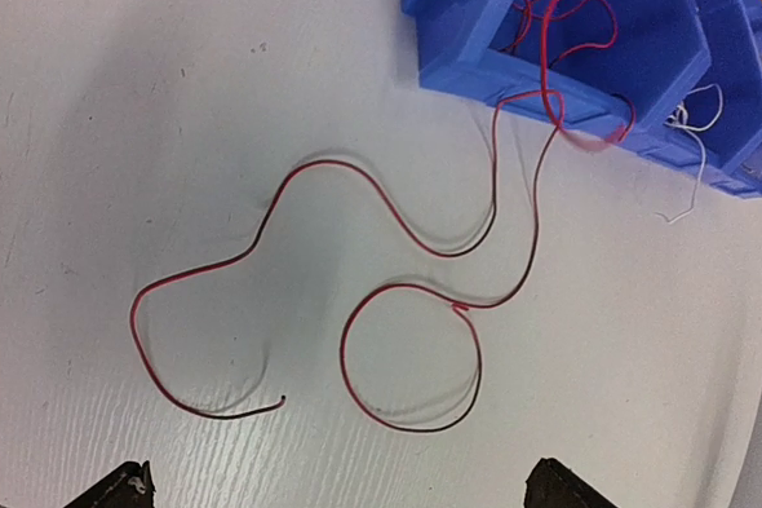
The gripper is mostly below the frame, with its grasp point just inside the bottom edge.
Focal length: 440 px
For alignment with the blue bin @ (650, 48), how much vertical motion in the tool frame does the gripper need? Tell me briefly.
Shift 4.9 in up to line up.
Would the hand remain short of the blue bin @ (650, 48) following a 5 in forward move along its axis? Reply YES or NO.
YES
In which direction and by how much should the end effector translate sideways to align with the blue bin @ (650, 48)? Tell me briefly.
From here, 7.5 in to the right.
